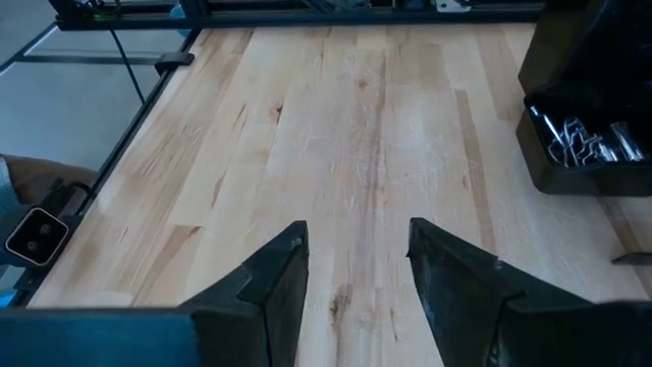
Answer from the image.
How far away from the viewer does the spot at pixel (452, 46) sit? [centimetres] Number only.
47.7
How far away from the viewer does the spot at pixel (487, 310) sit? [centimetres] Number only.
6.4
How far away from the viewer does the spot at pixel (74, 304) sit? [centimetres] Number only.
29.3
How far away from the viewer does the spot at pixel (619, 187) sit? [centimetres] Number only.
26.6
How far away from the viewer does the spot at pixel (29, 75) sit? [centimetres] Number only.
183.4
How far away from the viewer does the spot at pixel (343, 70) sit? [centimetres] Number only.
46.7
